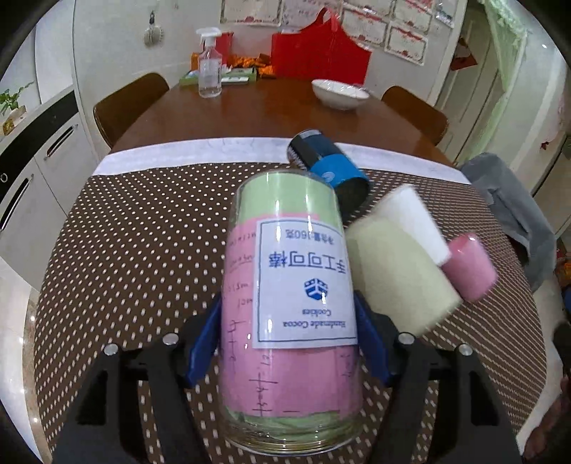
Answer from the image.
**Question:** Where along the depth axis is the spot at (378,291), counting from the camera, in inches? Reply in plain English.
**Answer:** The z-distance from the camera to the spot at (378,291) is 5.7 inches.

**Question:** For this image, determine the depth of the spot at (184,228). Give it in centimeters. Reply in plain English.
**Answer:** From the viewpoint of this photo, the spot at (184,228) is 21.9 centimeters away.

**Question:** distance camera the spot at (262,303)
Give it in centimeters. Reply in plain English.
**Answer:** The spot at (262,303) is at a depth of 8.0 centimeters.

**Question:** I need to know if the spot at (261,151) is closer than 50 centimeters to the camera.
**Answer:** yes

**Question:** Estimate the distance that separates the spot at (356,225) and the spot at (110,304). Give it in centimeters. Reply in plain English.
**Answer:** From the spot at (356,225) to the spot at (110,304) it is 24.1 centimeters.

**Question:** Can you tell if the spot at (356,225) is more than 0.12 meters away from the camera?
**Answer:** yes

